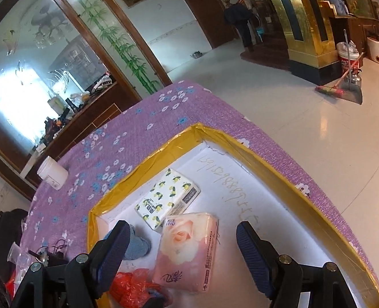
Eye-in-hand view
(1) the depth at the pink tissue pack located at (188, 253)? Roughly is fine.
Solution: about 14 cm
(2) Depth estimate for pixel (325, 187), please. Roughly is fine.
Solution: about 78 cm
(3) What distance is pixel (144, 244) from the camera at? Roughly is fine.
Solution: about 18 cm
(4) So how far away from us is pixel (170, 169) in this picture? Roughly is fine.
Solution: about 23 cm
